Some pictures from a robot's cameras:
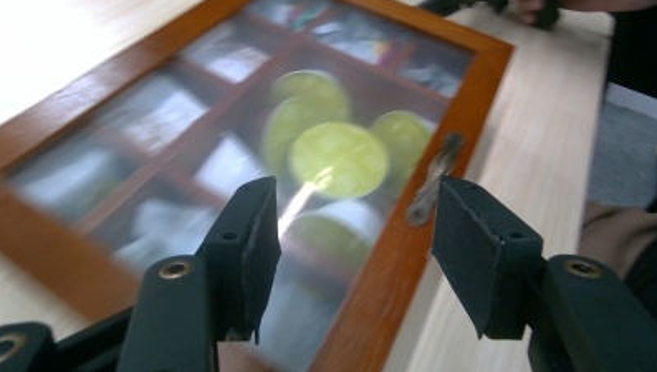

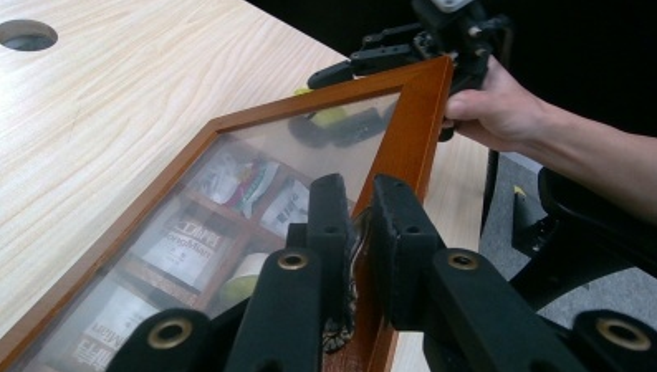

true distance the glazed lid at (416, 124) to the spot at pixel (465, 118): 124mm.
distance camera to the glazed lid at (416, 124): 175mm.
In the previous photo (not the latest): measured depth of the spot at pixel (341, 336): 132mm.
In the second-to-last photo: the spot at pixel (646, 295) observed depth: 272mm.
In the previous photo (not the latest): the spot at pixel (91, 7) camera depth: 315mm.
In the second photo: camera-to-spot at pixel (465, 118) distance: 280mm.
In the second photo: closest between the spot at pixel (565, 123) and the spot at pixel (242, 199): The spot at pixel (242, 199).
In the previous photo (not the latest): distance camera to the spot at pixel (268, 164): 191mm.
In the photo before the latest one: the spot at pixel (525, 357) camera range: 190mm.
